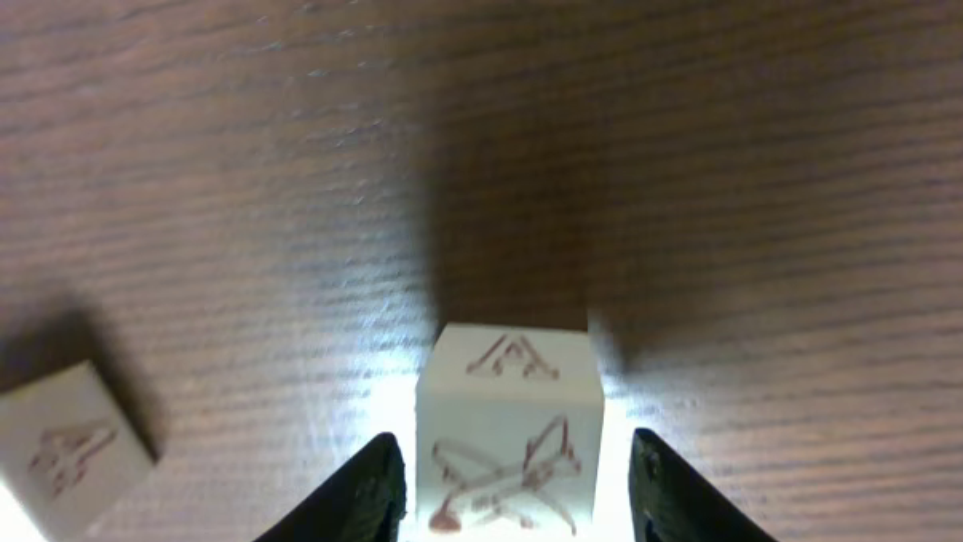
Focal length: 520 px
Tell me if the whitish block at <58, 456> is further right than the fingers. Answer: no
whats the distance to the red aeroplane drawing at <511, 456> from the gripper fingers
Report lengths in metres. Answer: 0.014
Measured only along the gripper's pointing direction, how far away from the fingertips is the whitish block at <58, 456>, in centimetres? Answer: 0.8
